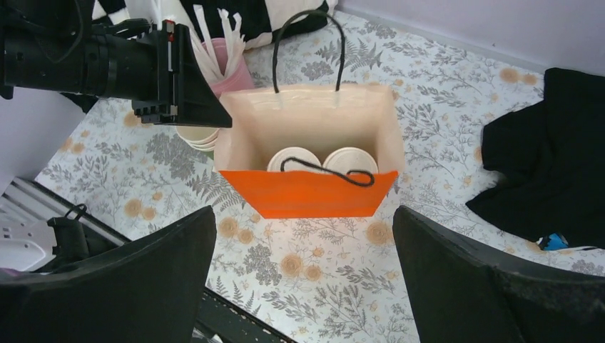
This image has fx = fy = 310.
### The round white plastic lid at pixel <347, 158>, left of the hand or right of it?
The lateral correction needed for the round white plastic lid at pixel <347, 158> is to the right.

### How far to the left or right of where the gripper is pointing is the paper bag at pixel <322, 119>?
Measured left/right from the fingertips, the paper bag at pixel <322, 119> sits 2.5 cm to the right.

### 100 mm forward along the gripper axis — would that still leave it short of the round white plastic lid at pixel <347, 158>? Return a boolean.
True

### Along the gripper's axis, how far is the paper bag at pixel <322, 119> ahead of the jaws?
In the pointing direction, the distance still to close between the jaws and the paper bag at pixel <322, 119> is 26.8 cm.

